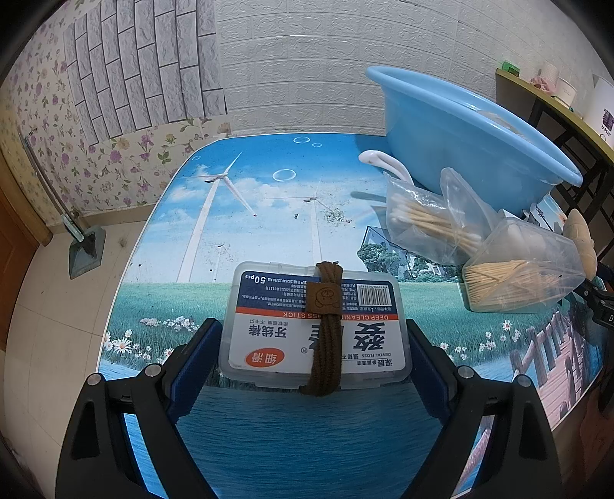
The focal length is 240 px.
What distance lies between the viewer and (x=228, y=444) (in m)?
0.081

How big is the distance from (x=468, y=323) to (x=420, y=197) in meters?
0.085

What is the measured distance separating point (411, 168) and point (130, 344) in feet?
0.846

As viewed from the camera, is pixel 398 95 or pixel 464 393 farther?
pixel 398 95

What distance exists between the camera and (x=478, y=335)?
0.112m

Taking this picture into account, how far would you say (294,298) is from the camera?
0.321ft

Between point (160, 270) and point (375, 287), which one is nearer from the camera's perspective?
point (375, 287)

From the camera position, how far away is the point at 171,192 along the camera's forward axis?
0.197m

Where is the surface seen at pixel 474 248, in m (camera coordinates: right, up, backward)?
(0.112, 0.005, -0.130)

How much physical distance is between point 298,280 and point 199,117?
768 millimetres

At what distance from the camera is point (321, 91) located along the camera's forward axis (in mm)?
571

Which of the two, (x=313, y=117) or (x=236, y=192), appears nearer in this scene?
(x=236, y=192)

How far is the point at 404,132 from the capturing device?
169 mm

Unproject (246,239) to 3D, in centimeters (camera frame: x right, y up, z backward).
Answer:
(-4.3, 1.2, -15.9)

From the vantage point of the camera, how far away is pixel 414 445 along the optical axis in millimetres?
78

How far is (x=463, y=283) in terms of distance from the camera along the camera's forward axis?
0.446 ft

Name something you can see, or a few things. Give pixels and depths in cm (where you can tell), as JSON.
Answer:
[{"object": "clear dental floss box", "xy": [268, 326]}, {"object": "clear toothpick box", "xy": [526, 273]}, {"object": "brown hair tie", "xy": [324, 326]}, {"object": "blue basin", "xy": [461, 127], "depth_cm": 11.2}]

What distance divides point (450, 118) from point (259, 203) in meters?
0.155
